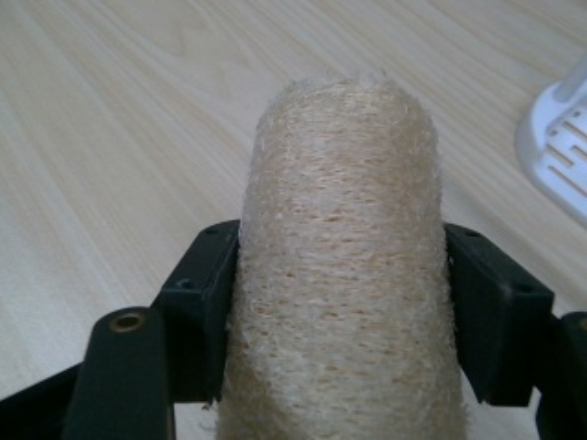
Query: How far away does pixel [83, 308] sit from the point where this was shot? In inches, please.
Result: Roughly 6 in from the viewpoint.
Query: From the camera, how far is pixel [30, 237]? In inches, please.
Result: 7 in, roughly.
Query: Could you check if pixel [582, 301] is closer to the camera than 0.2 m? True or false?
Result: true
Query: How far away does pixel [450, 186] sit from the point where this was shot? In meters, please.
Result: I'd say 0.18 m.
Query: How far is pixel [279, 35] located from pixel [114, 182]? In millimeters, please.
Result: That's roughly 118 mm.
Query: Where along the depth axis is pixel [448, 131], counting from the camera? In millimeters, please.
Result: About 189 mm.
